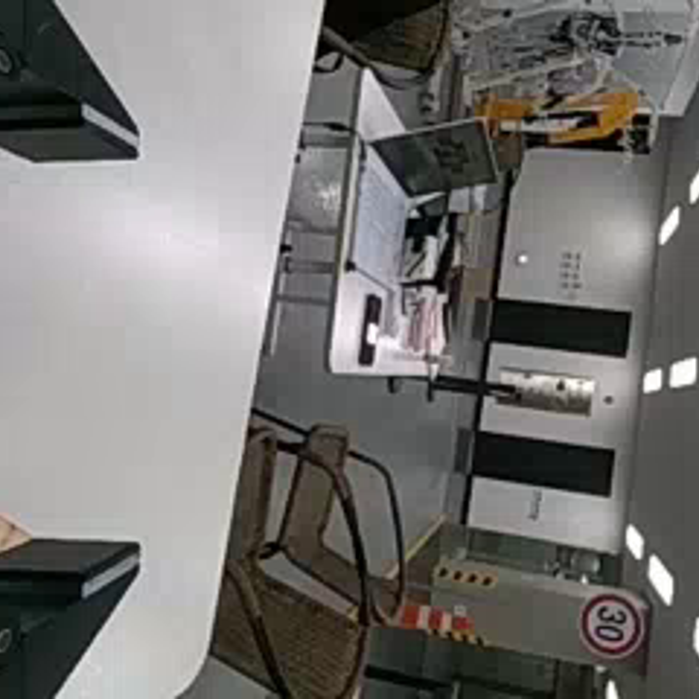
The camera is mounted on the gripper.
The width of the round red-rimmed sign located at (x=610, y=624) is 1.5 feet.
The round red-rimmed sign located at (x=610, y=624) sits 14.6 feet from the camera.
